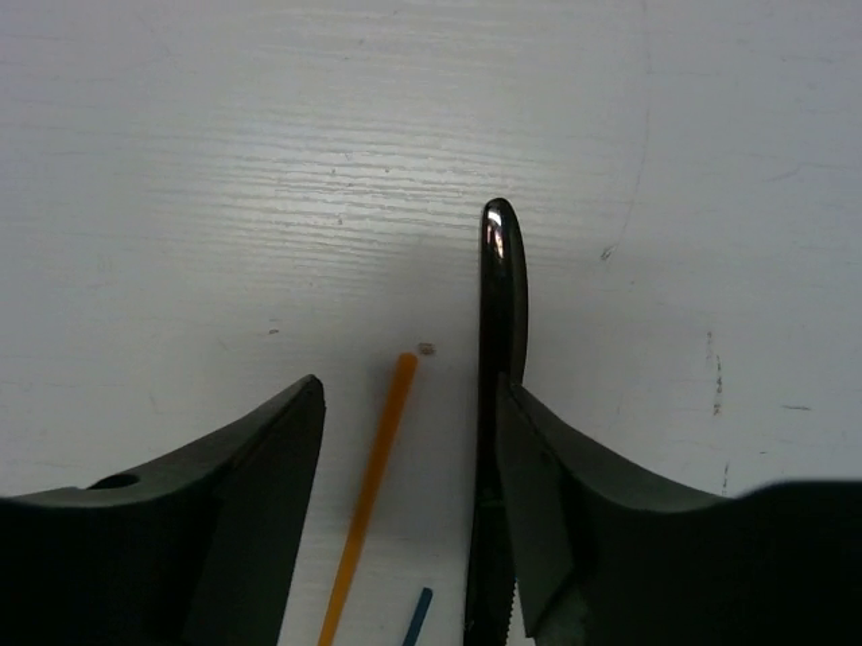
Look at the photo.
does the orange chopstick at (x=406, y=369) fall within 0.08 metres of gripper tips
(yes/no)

yes

